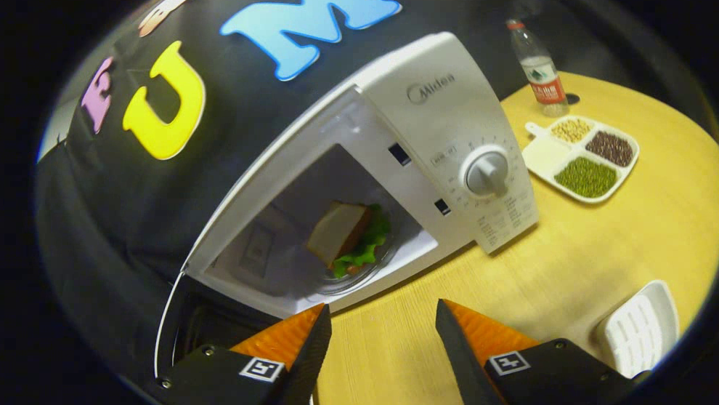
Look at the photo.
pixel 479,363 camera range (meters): 0.063
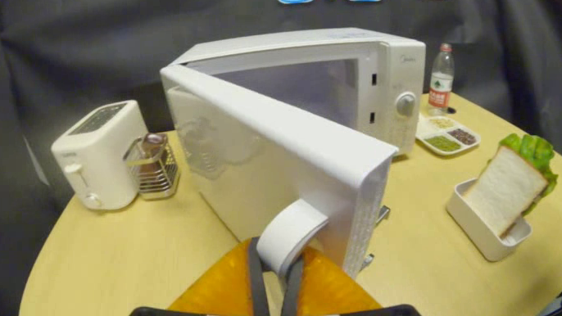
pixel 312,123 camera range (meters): 0.139
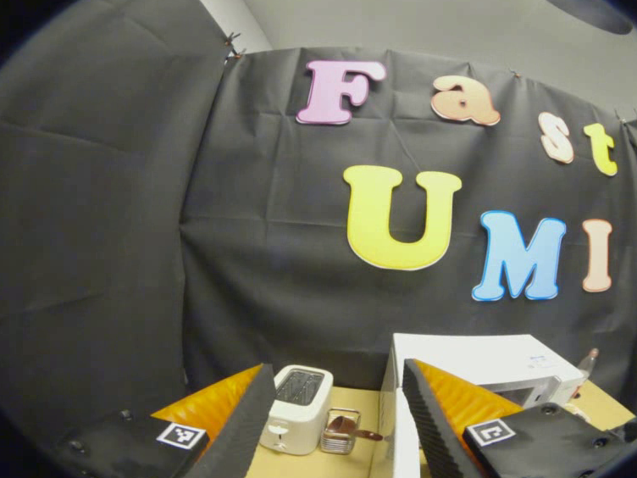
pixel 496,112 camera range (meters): 0.699
